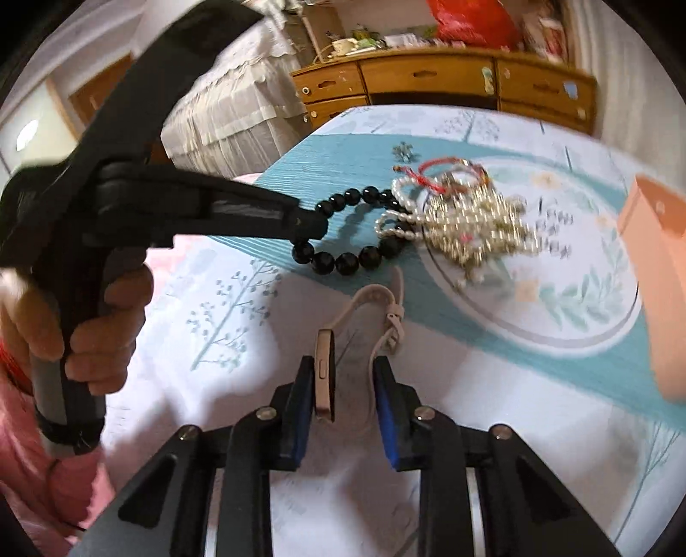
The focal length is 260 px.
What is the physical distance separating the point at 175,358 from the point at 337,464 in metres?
0.161

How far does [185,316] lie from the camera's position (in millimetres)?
208

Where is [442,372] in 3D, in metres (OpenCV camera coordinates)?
(0.050, 0.040, 0.124)

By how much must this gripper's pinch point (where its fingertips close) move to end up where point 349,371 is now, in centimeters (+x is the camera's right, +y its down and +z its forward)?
(0.2, 0.5, 1.0)

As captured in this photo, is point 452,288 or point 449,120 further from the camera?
point 449,120

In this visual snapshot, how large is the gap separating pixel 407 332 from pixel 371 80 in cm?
101.4

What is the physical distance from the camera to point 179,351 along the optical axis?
187 millimetres

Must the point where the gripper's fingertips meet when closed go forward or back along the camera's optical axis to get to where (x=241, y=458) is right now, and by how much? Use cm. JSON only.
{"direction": "back", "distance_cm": 7.4}

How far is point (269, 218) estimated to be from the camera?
0.266 ft

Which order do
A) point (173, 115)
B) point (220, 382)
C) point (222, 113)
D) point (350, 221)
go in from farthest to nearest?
point (173, 115) → point (222, 113) → point (350, 221) → point (220, 382)

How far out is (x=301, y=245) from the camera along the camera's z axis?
17.3 cm

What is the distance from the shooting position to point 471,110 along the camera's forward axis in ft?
0.948

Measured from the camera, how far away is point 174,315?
0.215 meters

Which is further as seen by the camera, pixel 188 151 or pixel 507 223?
pixel 188 151

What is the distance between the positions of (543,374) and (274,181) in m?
0.328

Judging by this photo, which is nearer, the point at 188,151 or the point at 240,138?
the point at 240,138

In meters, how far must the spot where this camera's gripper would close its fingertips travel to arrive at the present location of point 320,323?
0.041

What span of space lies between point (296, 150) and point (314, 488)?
1.278 ft

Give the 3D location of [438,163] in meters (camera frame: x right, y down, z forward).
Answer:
(0.093, -0.130, 0.224)

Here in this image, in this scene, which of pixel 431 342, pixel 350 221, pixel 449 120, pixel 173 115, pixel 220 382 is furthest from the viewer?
pixel 173 115

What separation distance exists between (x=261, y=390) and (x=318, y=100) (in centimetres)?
118.0

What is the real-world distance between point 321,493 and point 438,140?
337 millimetres

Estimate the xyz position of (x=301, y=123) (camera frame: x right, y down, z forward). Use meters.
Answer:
(-0.209, -0.844, 1.080)

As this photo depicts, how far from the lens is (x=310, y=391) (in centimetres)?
9.5

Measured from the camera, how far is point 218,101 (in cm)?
99.9

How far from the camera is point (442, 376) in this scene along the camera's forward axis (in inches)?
4.83

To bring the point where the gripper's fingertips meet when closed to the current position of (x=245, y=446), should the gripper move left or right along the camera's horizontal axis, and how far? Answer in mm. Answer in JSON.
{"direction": "left", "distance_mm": 28}
